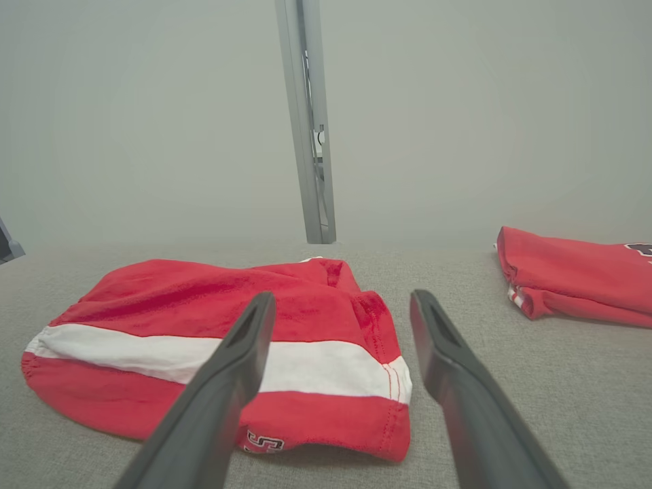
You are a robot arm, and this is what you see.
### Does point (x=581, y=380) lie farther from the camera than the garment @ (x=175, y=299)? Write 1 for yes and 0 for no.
0

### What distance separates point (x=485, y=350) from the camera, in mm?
251

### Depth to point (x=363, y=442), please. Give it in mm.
170

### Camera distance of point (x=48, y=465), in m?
0.201

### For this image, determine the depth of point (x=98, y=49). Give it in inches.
28.8

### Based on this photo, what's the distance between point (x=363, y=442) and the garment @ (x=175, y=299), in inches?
7.3

